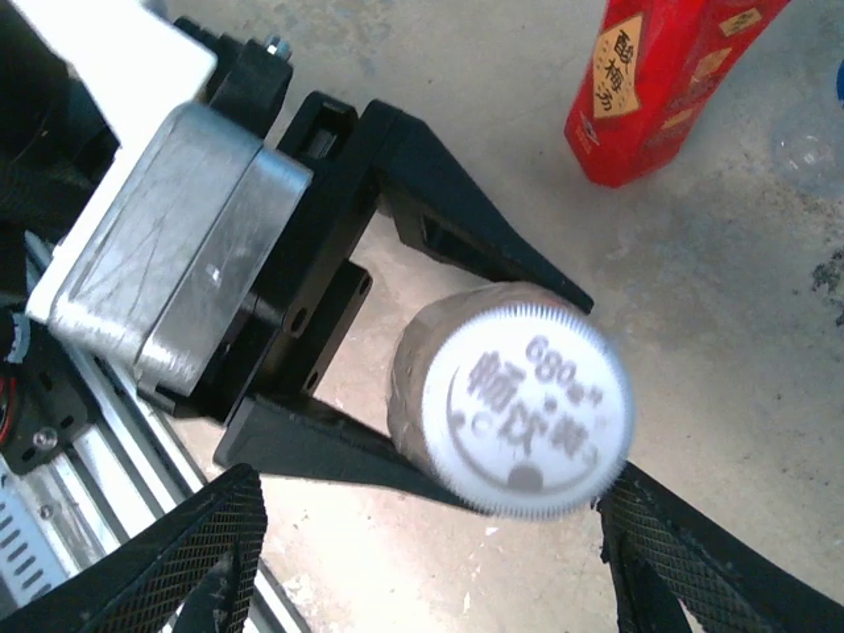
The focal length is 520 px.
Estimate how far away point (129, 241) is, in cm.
7.6
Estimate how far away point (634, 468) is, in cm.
8.5
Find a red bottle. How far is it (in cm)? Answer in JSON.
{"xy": [663, 53], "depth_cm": 20.9}
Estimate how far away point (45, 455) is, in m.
0.353
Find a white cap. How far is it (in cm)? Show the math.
Location: (529, 416)
Opposite edges: (528, 305), (528, 517)
Apparent span = 517 - 305 = 212 px
Actual span: about 3.0 cm
Depth = focal length * actual span / apparent span = 520 * 3.0 / 212 = 7.4 cm
